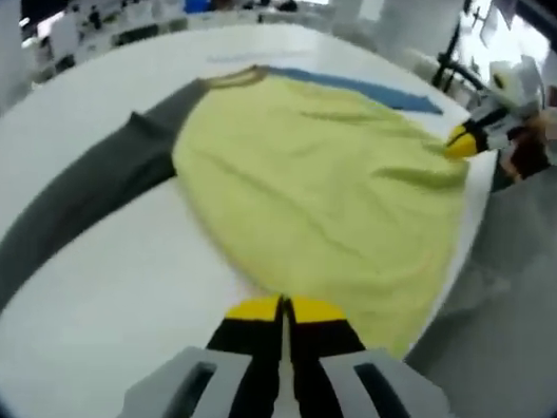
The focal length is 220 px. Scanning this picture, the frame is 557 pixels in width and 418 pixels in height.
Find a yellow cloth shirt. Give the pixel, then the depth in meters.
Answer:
[327, 187], 0.203 meters

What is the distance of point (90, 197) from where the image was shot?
0.168m

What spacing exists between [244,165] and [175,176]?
6.8 centimetres

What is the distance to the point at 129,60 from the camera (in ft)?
1.432

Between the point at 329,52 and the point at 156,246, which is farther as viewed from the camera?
the point at 329,52

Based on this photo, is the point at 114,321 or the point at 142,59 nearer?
the point at 114,321

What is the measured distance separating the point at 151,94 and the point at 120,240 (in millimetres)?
275

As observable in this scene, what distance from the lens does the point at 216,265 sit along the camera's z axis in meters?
0.154

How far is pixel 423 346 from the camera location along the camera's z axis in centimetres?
12.6

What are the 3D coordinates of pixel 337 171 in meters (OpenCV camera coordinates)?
(0.059, -0.037, 0.218)

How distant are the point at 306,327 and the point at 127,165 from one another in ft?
0.751

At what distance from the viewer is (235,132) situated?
0.241 m

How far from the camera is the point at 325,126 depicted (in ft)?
0.887

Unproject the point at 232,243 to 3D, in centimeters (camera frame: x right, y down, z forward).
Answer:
(-3.4, 2.5, 16.1)

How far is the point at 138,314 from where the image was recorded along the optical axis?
12.2 centimetres

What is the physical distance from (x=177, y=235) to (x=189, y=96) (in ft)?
0.777

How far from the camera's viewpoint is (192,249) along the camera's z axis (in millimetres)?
158

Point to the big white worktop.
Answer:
(127, 314)

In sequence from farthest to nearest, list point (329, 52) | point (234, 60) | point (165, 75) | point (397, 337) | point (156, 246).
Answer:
1. point (329, 52)
2. point (234, 60)
3. point (165, 75)
4. point (156, 246)
5. point (397, 337)
